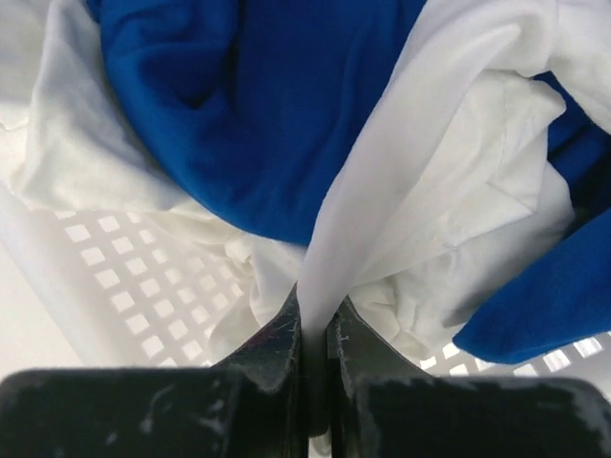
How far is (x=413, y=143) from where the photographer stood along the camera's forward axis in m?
0.123

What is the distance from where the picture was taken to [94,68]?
17.8cm

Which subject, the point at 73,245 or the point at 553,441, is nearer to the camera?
the point at 553,441

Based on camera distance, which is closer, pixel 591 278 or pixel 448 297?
pixel 591 278

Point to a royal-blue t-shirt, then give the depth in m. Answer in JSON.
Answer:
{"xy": [242, 106], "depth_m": 0.190}

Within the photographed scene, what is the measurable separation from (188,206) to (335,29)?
10.6cm

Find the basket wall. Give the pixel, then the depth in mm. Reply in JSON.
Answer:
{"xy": [117, 277], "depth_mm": 270}

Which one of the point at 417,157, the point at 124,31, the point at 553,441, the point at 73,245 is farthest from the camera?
the point at 73,245

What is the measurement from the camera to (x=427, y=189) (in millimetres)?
142

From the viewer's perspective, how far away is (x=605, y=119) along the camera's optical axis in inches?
5.26

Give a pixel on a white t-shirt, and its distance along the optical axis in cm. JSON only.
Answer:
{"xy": [463, 162], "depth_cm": 14.0}

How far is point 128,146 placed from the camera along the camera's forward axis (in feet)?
0.576

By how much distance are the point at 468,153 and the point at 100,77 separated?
152mm

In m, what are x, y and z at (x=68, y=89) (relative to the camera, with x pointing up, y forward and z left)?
(0.055, 0.169, 0.094)

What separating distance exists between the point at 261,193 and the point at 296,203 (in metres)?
0.015

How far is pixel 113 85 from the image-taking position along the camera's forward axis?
0.177 metres

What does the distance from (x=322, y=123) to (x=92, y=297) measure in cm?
18.9

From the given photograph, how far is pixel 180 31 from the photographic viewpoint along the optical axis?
180 millimetres

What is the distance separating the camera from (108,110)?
0.176 metres

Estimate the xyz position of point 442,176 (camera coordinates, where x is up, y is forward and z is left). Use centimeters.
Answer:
(1.8, 14.1, -4.8)
